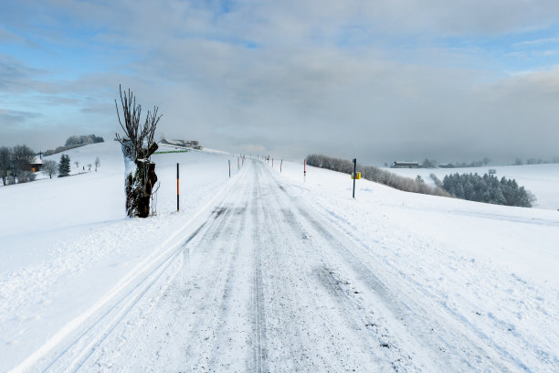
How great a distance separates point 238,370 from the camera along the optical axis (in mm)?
2434

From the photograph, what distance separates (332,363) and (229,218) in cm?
681

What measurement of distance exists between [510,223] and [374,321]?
10.9 m

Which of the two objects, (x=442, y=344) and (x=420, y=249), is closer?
(x=442, y=344)

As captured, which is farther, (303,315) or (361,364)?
(303,315)

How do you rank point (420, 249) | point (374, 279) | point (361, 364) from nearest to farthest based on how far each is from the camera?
1. point (361, 364)
2. point (374, 279)
3. point (420, 249)

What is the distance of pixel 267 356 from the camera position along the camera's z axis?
8.64ft

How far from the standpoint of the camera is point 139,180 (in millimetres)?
8812

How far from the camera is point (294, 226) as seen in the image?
7.91 metres

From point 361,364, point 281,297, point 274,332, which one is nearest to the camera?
point 361,364

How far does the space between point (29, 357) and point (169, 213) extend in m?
7.44

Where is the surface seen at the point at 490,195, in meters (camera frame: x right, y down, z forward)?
(61.20, 2.52, 74.69)

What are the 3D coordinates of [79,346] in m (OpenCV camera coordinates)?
(-2.15, 1.72, 2.76)

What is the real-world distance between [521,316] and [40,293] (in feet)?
22.2

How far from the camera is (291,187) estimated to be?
728 inches

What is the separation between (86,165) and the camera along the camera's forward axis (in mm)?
73812

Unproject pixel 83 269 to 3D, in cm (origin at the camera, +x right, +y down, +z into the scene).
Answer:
(-357, 151, 469)

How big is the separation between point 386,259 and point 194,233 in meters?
4.84

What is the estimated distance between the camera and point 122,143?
8.90 metres

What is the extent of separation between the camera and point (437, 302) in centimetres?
374

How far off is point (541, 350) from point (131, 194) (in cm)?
1004

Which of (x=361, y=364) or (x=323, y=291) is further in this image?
(x=323, y=291)

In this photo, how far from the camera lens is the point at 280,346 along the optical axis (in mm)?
2773
